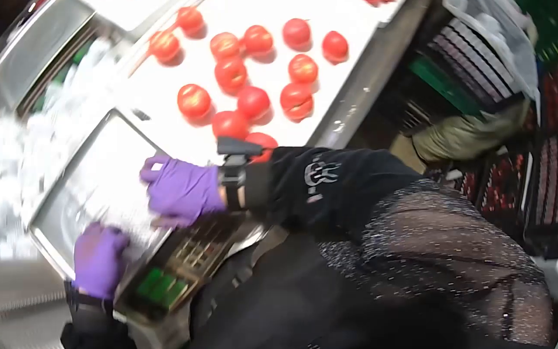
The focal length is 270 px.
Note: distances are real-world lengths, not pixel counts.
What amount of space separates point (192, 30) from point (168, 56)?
3.34 inches

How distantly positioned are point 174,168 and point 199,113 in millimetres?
189

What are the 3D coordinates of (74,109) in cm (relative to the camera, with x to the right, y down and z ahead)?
(-44.6, -13.2, 44.5)

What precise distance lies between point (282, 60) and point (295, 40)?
57 millimetres

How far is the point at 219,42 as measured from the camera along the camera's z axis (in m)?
0.505

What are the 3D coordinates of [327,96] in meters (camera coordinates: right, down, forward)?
(0.108, -0.168, 0.558)

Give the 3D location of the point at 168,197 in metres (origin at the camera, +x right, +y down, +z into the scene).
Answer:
(-0.147, 0.032, 0.335)

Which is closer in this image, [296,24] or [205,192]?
[205,192]

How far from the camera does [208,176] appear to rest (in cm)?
34.8

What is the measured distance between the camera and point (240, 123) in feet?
1.622

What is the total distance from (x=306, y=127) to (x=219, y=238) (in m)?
0.278

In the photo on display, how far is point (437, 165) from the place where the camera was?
1.367m

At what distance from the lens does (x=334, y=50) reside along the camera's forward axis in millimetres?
546

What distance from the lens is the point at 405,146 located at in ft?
4.914

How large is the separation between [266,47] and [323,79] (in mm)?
148

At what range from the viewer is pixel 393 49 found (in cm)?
66.0

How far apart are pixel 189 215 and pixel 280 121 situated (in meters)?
0.290

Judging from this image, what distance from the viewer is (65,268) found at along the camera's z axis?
35.8 centimetres

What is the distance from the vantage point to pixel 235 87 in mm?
500
